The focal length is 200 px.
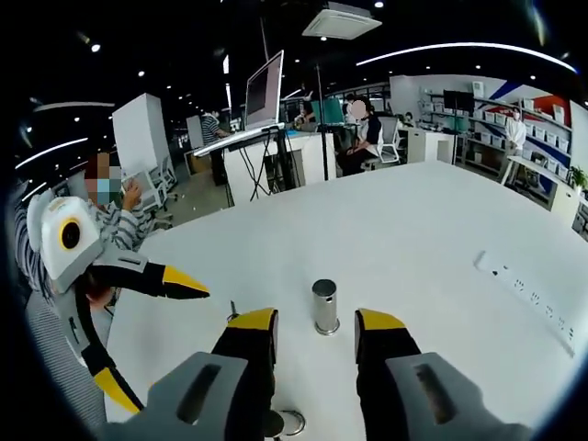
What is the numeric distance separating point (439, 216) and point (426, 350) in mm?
288

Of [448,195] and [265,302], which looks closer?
[265,302]

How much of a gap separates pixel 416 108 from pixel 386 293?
19.646 ft

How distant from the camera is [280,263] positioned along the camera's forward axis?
27.2cm

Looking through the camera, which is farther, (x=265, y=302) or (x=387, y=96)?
(x=387, y=96)

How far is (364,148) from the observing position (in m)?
2.149

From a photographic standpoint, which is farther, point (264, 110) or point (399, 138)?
point (399, 138)

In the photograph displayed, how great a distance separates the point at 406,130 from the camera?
2900 millimetres

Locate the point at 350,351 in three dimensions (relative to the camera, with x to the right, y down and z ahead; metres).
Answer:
(0.042, 0.117, 0.150)

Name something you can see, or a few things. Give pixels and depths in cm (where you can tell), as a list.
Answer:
- bare pin (325, 304): 14.4 cm
- white power strip (533, 293)

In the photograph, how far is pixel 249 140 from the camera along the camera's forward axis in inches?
19.01

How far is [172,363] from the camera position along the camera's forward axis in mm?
132

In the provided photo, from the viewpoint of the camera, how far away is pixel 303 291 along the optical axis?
22.3cm

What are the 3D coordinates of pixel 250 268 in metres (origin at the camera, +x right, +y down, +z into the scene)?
(-0.079, 0.062, 0.266)

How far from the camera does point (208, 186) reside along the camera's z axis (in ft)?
11.436

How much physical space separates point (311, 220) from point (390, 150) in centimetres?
236.1

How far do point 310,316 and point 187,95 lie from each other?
5278 mm

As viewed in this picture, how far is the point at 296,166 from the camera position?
2.081m
